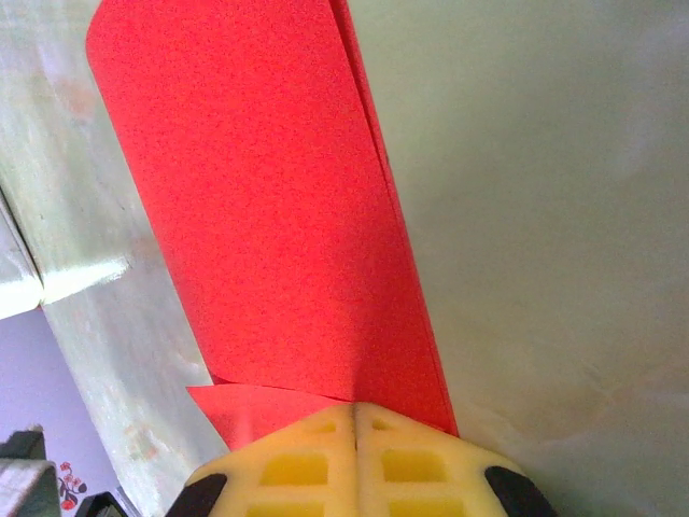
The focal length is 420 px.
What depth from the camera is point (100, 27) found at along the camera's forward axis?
12.4 cm

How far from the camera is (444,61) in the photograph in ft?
0.176

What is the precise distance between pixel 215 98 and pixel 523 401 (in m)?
0.085

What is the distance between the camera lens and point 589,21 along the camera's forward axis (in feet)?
0.137

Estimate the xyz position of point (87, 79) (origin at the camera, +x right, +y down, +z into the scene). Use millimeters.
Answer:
(-92, -64, 146)

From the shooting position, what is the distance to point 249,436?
0.482ft

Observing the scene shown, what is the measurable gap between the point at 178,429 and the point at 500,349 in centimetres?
21.1

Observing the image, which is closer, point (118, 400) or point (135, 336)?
point (135, 336)

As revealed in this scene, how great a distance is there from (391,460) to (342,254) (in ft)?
0.122

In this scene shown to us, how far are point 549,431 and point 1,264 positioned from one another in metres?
0.523

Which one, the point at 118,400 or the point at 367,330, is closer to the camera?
the point at 367,330

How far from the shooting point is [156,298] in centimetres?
17.3

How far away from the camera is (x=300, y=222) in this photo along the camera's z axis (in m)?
0.086

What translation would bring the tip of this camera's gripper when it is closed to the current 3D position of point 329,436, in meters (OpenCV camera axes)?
(-0.005, -0.004, -0.017)

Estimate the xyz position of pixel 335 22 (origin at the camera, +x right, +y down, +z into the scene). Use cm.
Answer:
(-0.2, -3.6, 6.3)

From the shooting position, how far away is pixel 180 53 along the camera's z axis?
0.097 meters

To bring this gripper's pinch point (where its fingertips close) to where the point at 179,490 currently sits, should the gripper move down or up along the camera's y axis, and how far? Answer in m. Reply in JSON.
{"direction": "down", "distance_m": 0.121}

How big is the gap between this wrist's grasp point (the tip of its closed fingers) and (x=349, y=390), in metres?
0.007

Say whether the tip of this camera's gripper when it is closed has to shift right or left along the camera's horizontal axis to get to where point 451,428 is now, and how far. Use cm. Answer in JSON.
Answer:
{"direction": "right", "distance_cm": 1.7}

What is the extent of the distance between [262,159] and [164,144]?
0.048m

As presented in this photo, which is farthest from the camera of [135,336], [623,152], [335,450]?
[135,336]

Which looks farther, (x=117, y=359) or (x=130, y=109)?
(x=117, y=359)

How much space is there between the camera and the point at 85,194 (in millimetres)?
199

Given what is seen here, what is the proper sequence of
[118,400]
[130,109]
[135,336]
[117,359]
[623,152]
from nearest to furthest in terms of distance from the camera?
[623,152] < [130,109] < [135,336] < [117,359] < [118,400]

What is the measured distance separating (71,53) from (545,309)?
17.6cm

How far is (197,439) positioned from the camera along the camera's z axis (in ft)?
0.667

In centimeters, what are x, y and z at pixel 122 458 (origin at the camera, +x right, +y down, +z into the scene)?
(-25.1, 22.2, 46.2)
